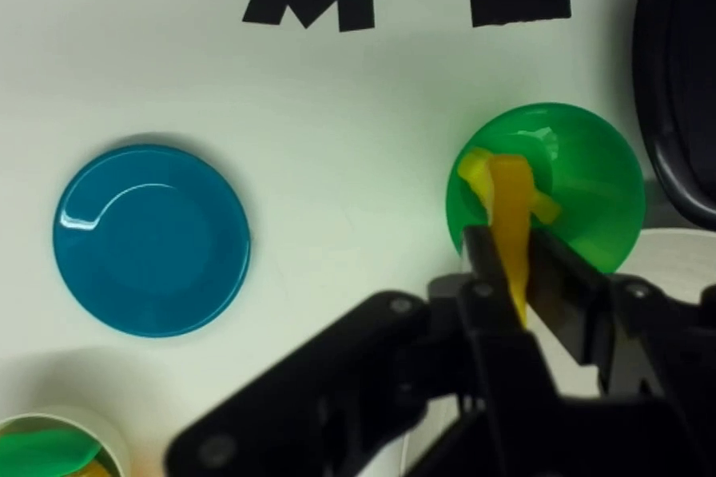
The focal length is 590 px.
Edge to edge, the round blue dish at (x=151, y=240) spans 9.8 centimeters.
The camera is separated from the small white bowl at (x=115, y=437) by 29.2 centimeters.
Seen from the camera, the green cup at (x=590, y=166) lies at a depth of 25.2 centimeters.
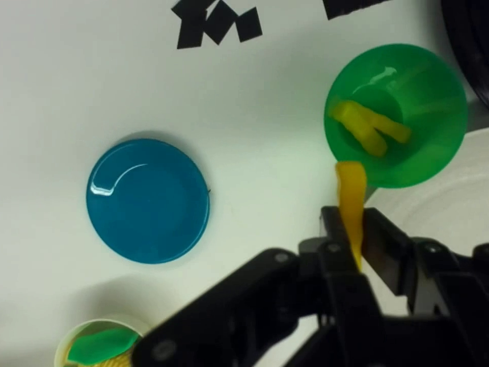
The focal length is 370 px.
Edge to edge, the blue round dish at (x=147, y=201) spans 9.9 centimeters.
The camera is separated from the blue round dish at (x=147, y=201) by 29.5 centimeters.
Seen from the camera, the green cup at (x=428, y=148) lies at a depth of 23.3 centimeters.
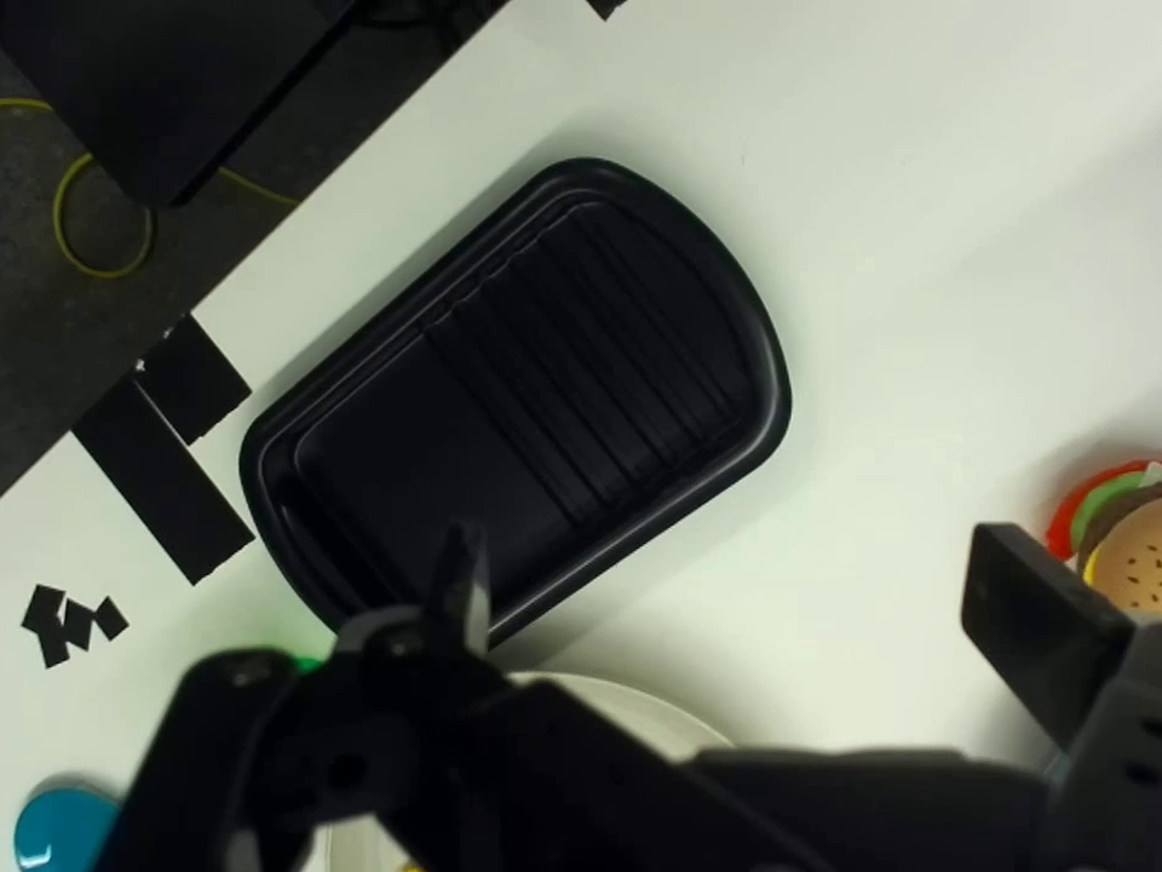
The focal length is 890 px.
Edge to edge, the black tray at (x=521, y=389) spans 15.3 centimeters.
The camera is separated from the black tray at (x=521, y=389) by 41.1 centimeters.
